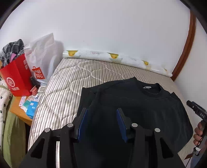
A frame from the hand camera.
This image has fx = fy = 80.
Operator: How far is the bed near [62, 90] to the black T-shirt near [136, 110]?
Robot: Roughly 10.2 inches
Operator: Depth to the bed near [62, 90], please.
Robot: Roughly 10.1 inches
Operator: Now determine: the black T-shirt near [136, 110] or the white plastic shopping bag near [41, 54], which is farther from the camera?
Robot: The white plastic shopping bag
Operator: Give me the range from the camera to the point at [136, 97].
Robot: Roughly 10.7 inches
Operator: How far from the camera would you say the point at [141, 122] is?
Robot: Roughly 8.0 inches
